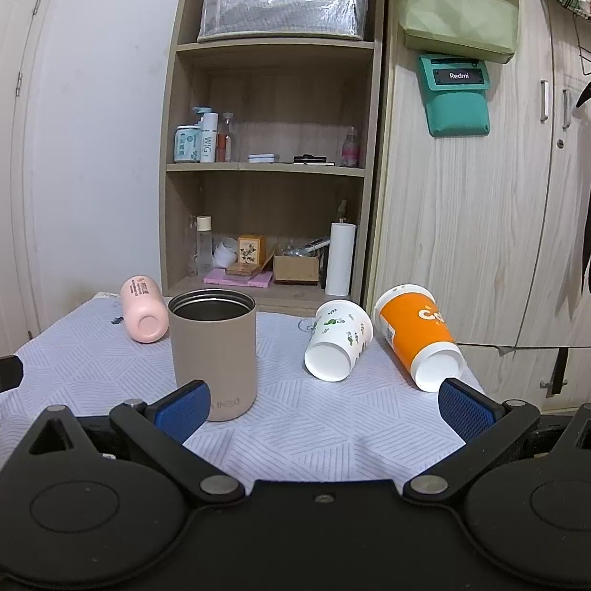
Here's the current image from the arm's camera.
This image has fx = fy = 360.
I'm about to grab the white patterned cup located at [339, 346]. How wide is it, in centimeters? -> 6.1 cm
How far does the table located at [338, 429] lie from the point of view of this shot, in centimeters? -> 30.7 cm
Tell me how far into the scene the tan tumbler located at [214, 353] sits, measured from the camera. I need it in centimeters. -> 26.7 cm
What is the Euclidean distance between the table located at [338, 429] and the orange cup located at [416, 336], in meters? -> 0.140 m
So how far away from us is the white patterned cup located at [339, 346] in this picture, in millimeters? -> 362 mm
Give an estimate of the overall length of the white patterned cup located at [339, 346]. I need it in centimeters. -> 9.8 cm
